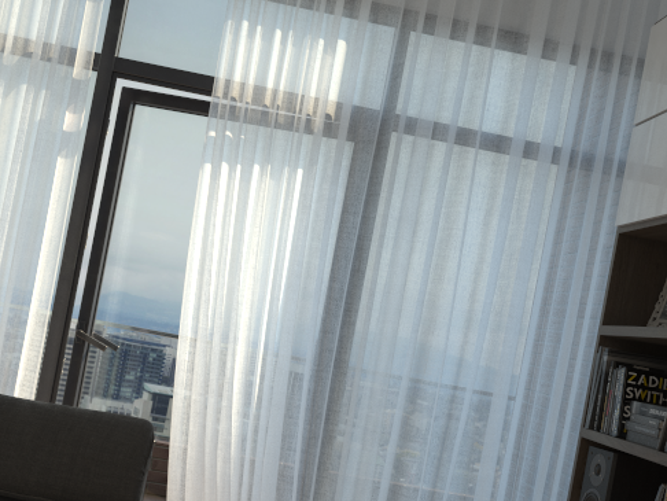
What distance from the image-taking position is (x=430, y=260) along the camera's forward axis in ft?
16.2

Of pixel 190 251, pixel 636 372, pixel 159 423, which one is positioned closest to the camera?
pixel 636 372

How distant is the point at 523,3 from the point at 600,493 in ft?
6.78

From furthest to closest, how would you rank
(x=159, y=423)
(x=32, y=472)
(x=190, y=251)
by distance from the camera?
(x=159, y=423), (x=190, y=251), (x=32, y=472)

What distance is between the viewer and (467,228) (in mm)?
5039

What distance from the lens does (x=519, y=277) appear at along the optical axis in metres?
4.91

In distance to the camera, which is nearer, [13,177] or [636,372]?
[636,372]

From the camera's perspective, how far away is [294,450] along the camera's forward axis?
4.78 m

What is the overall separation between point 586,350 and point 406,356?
794 mm

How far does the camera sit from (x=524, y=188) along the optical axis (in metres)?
5.00

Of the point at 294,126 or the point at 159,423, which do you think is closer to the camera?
the point at 294,126

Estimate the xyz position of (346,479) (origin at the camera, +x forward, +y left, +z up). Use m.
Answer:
(4.92, -0.05, -0.94)

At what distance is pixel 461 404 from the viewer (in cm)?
489

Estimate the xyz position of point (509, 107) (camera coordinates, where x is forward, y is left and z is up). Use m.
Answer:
(5.04, -0.72, 0.58)

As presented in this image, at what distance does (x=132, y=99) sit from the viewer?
5.29 metres

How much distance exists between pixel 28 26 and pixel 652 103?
2.46 m

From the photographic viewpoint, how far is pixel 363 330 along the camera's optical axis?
486cm

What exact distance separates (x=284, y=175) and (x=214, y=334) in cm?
73

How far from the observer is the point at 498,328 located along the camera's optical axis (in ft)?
16.3

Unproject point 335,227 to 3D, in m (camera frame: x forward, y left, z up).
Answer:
(4.98, -0.01, 0.09)

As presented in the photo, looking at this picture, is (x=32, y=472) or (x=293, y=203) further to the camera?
(x=293, y=203)

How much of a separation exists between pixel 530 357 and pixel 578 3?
57.3 inches

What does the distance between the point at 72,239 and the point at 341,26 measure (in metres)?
1.41
